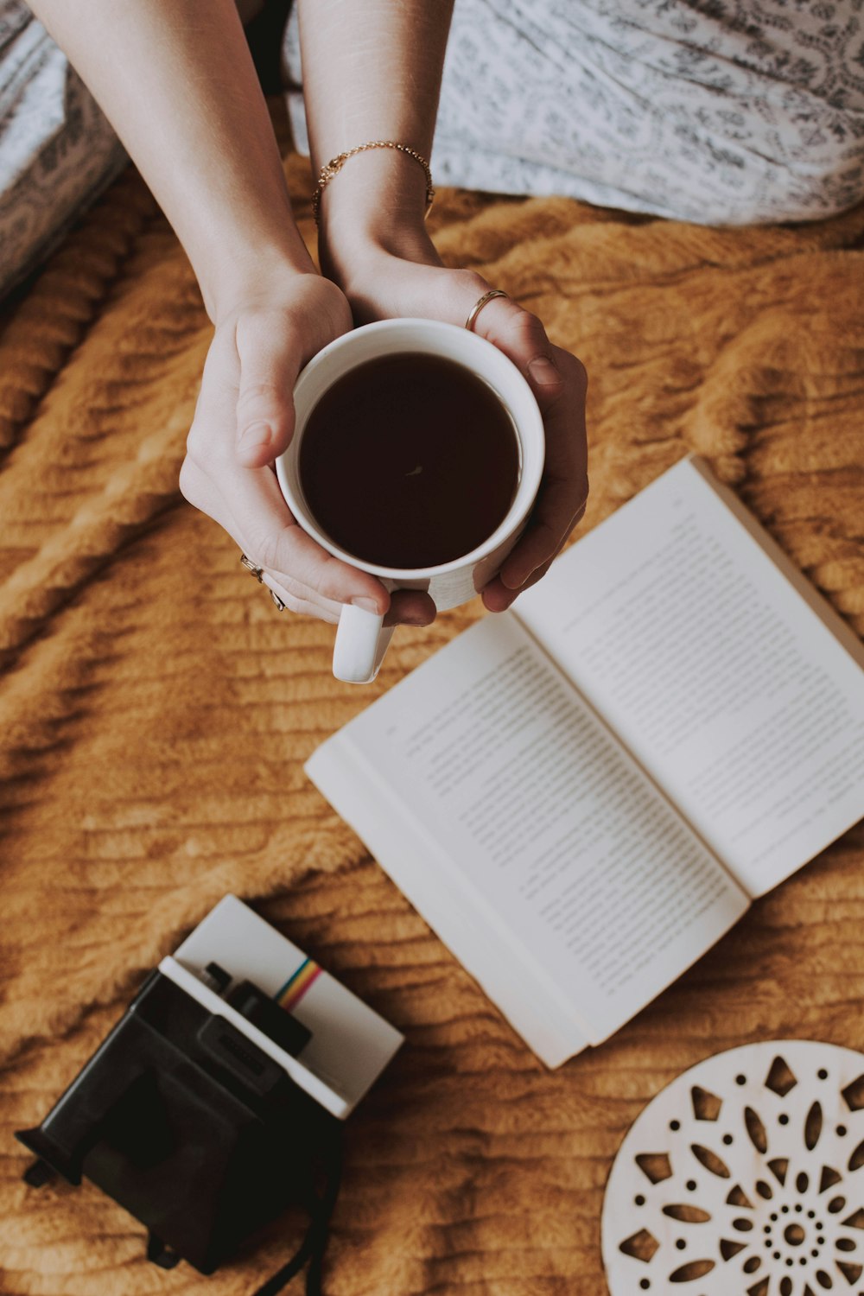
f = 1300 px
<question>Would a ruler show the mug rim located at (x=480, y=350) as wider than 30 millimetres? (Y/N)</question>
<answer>Y</answer>
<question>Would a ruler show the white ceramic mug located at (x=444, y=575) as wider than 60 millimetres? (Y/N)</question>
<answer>Y</answer>
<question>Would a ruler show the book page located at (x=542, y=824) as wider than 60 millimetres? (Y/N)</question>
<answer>Y</answer>
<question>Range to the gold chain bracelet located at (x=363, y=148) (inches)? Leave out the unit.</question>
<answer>21.1</answer>
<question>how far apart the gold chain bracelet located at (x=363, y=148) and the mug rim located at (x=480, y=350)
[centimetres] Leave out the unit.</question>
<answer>14.8</answer>
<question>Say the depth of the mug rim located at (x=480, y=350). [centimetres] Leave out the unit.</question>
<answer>44.3</answer>
